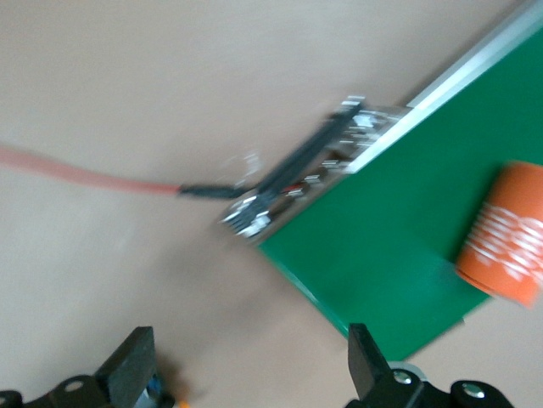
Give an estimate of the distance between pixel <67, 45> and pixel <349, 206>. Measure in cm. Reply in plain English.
Pixel <67, 45> and pixel <349, 206> are 22.8 cm apart.
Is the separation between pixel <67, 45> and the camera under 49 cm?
yes
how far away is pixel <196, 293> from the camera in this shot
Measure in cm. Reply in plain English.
The camera's distance to pixel <196, 293> comes out to 30.1 cm.
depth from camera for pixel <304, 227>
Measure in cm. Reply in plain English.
The camera sees pixel <304, 227> at a depth of 21.6 cm.
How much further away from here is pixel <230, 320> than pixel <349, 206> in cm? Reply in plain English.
Relative to the camera, pixel <230, 320> is deeper than pixel <349, 206> by 10.0 cm.
